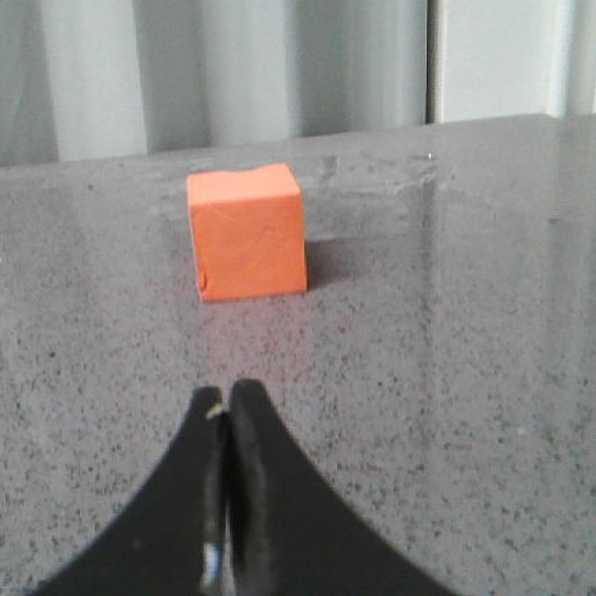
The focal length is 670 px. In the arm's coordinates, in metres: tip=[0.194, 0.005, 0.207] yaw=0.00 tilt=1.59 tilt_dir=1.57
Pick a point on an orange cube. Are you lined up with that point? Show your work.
Orange cube: pixel (247, 214)
Spot straight below the gripper: below the picture
Gap right in the picture ~ 0.003 m
Gap up in the picture ~ 0.241 m
Picture right, in the arm's axes = (cos(yaw), sin(yaw)) = (cos(0.00), sin(0.00)) = (1.000, 0.000)
Picture up, in the arm's axes = (-sin(yaw), cos(yaw)) = (0.000, 1.000)
Move = gap right * picture right + gap up * picture up = 0.003 * (1.000, 0.000) + 0.241 * (0.000, 1.000) = (0.003, 0.241) m
Goal = tip + move = (0.194, 0.005) + (0.003, 0.241) = (0.197, 0.246) m
Distance to move = sqrt(0.003**2 + 0.241**2) = 0.241 m
Lined up (within 0.02 m)? 0.241 >= 0.02, so no
